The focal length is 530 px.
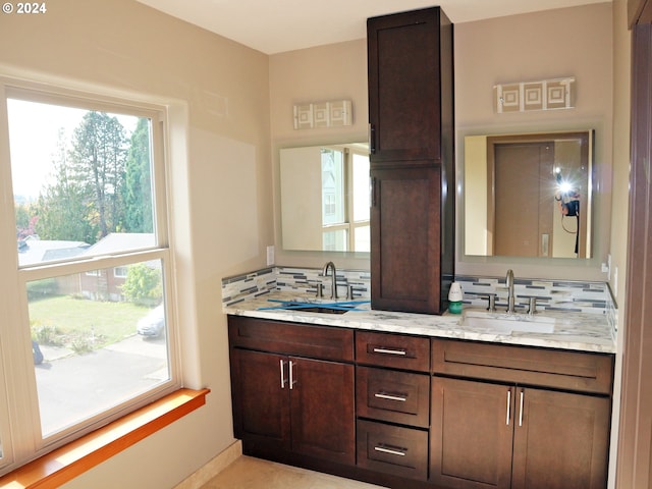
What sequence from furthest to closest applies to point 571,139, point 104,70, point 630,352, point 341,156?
point 341,156 → point 571,139 → point 104,70 → point 630,352

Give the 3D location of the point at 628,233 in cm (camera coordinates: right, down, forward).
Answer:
(108, -4, 188)

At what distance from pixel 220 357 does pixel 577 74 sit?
2451 mm

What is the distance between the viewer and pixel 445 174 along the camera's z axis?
2793 millimetres

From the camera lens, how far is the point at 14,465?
2045mm

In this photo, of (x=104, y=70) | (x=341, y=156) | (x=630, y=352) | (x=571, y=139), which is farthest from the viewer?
(x=341, y=156)

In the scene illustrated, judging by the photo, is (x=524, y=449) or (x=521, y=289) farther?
(x=521, y=289)

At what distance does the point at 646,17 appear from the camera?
1.72 m

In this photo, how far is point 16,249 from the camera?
2.04 meters

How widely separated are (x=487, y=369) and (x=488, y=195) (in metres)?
0.97

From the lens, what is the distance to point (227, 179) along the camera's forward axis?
3053mm

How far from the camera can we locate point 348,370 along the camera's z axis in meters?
2.77

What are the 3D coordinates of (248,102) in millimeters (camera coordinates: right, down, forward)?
(-476, -869, 3221)

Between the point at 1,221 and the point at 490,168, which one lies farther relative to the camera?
the point at 490,168

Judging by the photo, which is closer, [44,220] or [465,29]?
[44,220]

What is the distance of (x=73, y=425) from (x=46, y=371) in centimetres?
29

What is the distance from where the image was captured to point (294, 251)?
3.48 m

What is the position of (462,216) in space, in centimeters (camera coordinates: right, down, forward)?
(77, -16, 298)

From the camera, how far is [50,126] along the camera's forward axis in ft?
7.18

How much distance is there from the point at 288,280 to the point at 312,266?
0.19 metres

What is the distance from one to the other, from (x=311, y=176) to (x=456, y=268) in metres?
1.07

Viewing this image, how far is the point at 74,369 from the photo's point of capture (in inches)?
90.2

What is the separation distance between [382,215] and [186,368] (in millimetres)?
1359
